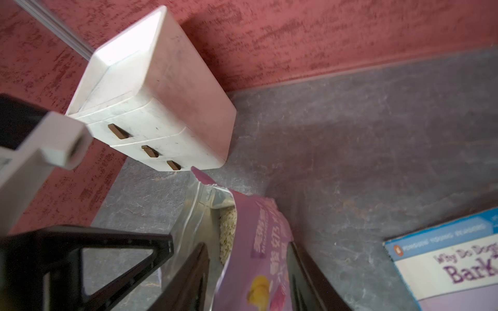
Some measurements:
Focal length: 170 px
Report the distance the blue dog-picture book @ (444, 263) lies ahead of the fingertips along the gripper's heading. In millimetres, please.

77

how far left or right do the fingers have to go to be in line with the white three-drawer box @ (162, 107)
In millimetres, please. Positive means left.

145

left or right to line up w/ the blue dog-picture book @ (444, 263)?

right

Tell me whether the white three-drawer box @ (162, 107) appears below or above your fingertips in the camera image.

above

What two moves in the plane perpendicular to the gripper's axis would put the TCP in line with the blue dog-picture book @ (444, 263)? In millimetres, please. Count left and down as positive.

[-248, 126]

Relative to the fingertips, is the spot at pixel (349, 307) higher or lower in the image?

lower

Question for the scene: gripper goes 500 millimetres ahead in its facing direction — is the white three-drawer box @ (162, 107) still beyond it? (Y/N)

N

